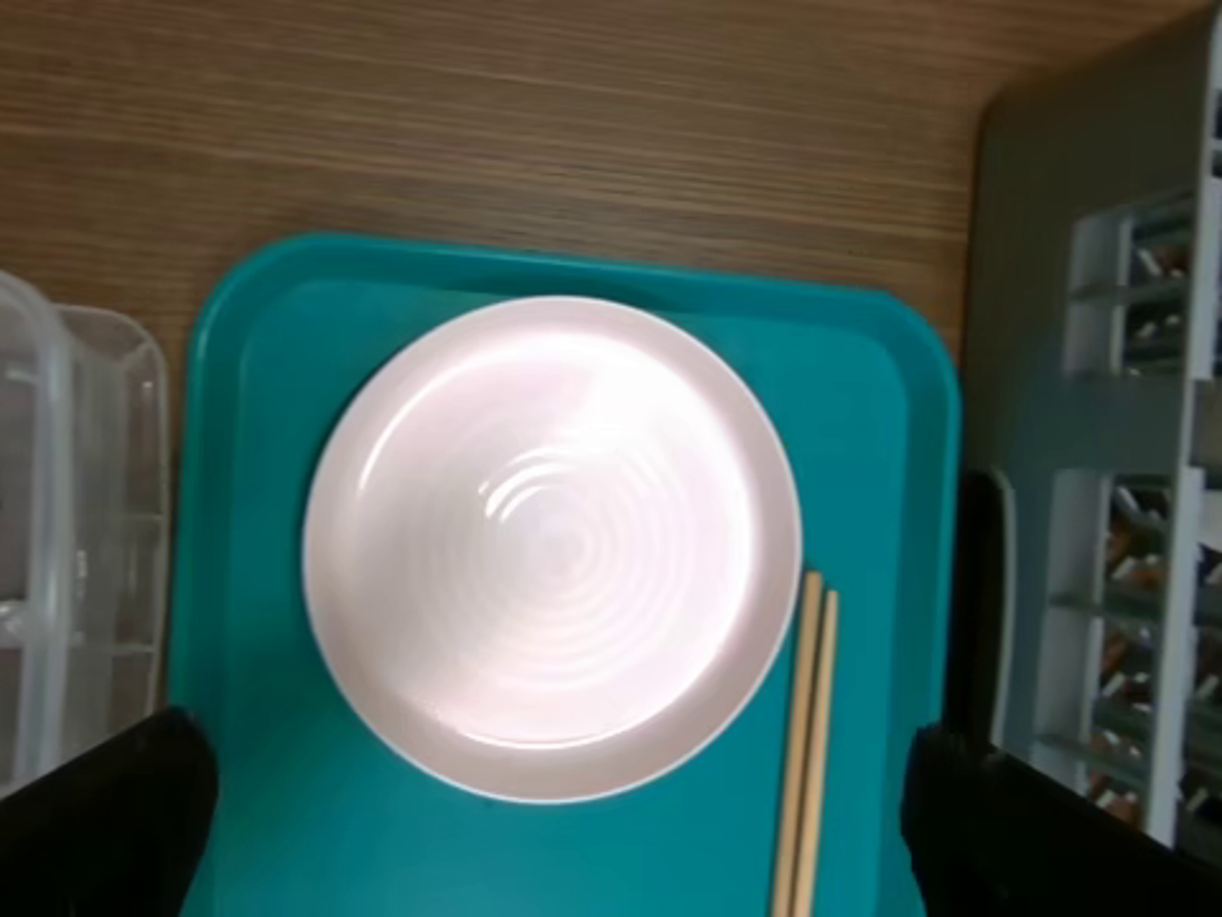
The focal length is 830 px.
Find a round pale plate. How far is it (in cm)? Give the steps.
Pixel: (556, 536)
Edge pixels: (552, 299), (552, 801)
Apparent size = 801 - 299 = 502 px
True size: about 18.4 cm
Distance = focal length * true size / apparent size = 830 * 18.4 / 502 = 30.4 cm
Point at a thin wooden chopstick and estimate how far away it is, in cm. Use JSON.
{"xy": [810, 576], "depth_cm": 34.1}
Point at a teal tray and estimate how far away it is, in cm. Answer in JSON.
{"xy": [347, 836], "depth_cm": 30.8}
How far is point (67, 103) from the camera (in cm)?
28.6
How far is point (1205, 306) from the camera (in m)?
0.265
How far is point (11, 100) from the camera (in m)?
0.282
